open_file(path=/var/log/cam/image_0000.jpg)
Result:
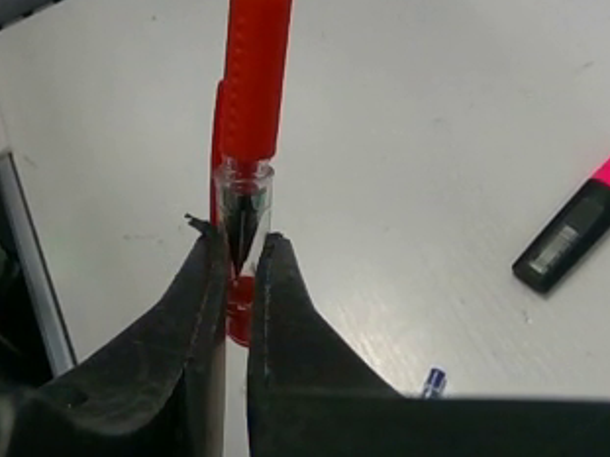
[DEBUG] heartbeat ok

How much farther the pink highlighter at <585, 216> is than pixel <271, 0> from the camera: 31.4 cm.
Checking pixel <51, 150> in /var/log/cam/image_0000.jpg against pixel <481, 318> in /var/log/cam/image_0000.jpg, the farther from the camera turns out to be pixel <51, 150> in /var/log/cam/image_0000.jpg.
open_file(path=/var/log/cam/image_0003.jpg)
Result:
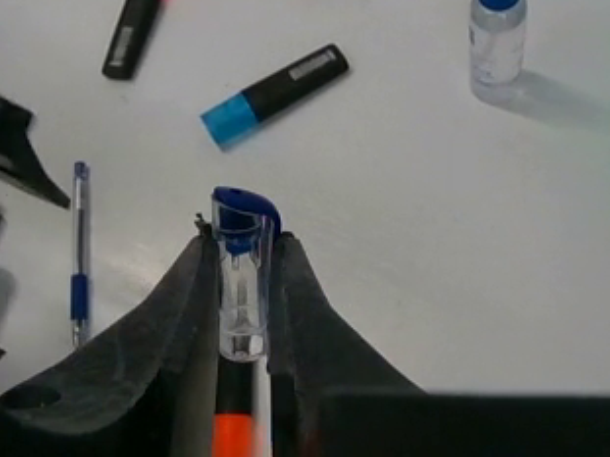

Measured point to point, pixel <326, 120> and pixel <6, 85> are 25.3 cm apart.
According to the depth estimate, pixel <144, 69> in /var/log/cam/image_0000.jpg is 57.9 cm from the camera.
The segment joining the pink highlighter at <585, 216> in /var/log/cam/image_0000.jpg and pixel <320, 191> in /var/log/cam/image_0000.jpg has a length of 15.9 cm.
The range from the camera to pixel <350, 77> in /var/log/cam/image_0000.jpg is 53.9 cm.
